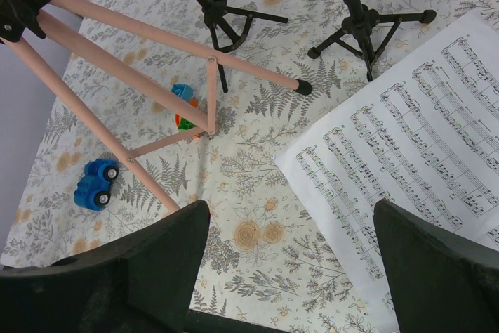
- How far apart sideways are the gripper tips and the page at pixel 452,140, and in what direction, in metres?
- 0.183 m right
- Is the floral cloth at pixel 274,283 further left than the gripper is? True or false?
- true
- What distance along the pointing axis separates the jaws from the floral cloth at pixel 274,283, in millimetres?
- approx. 53 mm
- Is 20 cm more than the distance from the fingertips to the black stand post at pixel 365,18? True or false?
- false
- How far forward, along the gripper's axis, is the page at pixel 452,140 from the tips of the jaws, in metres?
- approx. 0.164 m
